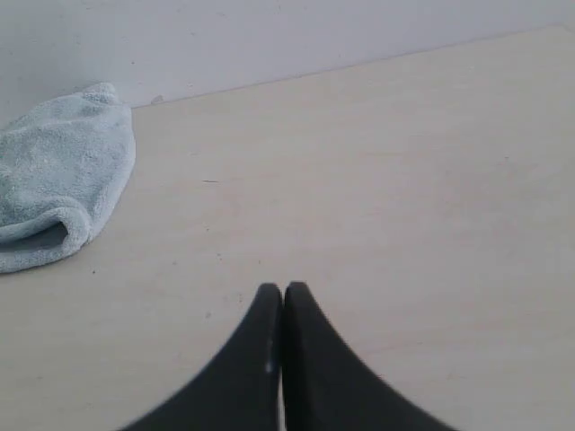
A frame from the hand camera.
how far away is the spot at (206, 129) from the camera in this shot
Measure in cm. 57.0 centimetres.
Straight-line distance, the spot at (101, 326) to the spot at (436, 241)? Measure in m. 0.260 metres.
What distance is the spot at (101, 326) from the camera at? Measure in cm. 33.5 centimetres.
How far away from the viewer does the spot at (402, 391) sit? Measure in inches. 10.0 inches.
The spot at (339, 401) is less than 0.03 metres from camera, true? No.
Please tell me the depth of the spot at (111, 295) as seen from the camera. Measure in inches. 14.1 inches.
